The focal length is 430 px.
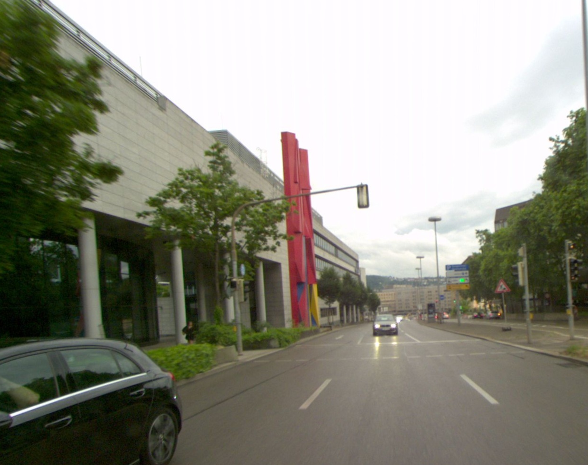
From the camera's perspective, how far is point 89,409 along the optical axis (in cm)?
371

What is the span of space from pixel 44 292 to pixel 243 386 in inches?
693

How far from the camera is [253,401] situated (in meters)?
8.29

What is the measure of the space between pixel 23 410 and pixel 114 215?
21.4 m

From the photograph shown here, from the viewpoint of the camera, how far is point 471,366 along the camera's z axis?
10.6m

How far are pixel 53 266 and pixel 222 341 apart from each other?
9925mm

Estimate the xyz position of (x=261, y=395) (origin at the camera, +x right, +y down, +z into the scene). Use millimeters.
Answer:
(-599, 3303, 8780)

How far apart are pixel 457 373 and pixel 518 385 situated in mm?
2327

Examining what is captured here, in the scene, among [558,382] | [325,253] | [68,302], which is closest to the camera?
[558,382]

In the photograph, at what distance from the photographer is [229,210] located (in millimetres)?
20624

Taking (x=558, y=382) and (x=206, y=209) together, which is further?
(x=206, y=209)

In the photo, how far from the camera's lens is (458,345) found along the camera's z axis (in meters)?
16.8

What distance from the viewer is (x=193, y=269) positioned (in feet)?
175

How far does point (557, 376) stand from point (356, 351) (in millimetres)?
9496

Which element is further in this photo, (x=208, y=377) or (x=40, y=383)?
(x=208, y=377)

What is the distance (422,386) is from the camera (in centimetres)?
845

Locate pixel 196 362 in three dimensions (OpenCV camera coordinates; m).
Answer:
(-2.32, 3.31, 11.45)

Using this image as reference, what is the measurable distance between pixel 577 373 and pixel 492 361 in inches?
123

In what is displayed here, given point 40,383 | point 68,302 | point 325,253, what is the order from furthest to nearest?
point 325,253, point 68,302, point 40,383

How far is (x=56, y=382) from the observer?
3688 mm

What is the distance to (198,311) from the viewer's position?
178 feet

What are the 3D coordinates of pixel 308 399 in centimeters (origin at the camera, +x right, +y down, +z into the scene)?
(30, 317, 808)

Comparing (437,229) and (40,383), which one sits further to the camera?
(437,229)
